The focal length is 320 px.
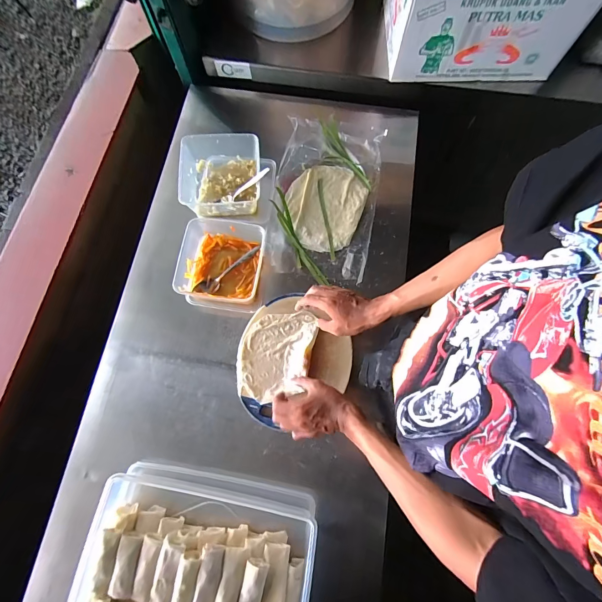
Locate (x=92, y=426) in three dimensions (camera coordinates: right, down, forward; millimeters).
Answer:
(-406, 245, 632)

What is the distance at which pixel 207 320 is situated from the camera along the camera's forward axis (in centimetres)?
68.2

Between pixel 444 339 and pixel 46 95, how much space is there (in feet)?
9.18

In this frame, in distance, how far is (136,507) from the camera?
1.860 ft

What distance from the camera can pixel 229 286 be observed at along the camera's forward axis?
2.286 feet

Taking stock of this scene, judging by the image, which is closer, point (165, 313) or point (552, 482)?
point (552, 482)

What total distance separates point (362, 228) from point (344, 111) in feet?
1.25

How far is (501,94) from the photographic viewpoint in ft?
2.58

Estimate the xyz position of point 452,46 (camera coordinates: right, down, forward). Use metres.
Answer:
(0.327, -0.551, 0.700)

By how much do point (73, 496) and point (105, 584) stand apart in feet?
0.55

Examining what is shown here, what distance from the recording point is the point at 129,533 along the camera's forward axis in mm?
539

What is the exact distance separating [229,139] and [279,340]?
0.46 m

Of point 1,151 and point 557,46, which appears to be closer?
point 557,46

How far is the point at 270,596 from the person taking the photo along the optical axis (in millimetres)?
519

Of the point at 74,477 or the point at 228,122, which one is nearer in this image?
the point at 74,477

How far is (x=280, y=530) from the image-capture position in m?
0.58

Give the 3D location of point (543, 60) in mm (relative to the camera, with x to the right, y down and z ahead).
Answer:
(540, -537, 723)

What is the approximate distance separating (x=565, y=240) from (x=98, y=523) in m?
0.75

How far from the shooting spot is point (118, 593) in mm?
515

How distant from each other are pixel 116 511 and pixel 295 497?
1.016ft

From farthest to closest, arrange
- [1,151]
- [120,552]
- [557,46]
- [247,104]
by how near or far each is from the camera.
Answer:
[1,151] > [247,104] > [557,46] > [120,552]

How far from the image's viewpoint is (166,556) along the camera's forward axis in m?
0.52

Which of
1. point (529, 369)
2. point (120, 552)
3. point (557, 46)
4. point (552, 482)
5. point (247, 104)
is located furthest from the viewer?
point (247, 104)
